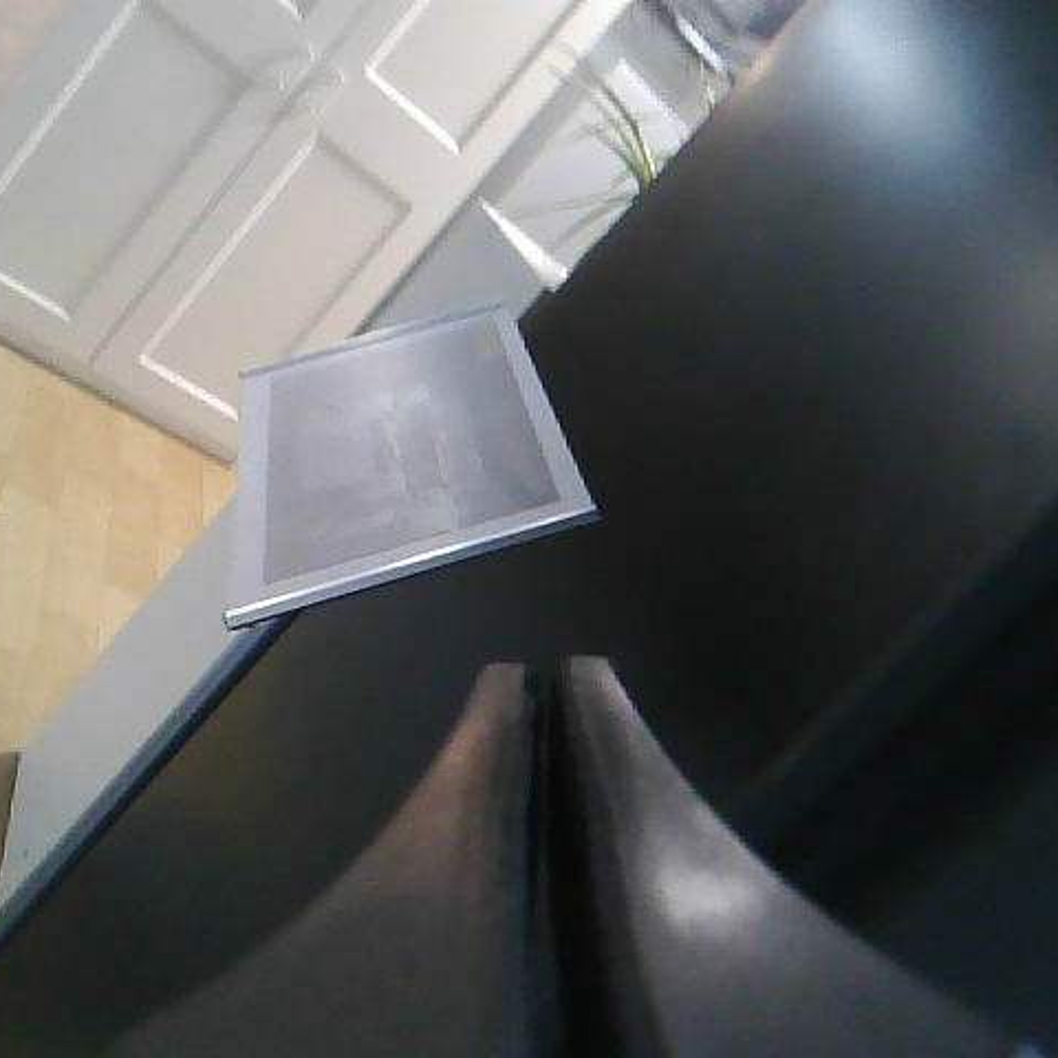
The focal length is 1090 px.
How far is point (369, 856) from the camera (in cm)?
7.9
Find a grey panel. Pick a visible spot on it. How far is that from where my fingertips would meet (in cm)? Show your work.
Where the fingertips would meet: pixel (553, 758), depth ≈ 12.0 cm
Grey panel: pixel (397, 461), depth ≈ 68.0 cm
Ahead = object depth - fingertip depth = 68.0 - 12.0 = 56.0 cm
Right of the fingertips ≈ -9.6 cm
Down from the fingertips ≈ -4.5 cm
Total distance = sqrt(ahead^2 + right^2 + down^2) = sqrt(56.0^2 + (-9.6)^2 + (-4.5)^2) = 57.0 cm
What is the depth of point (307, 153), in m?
2.848
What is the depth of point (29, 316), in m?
3.001
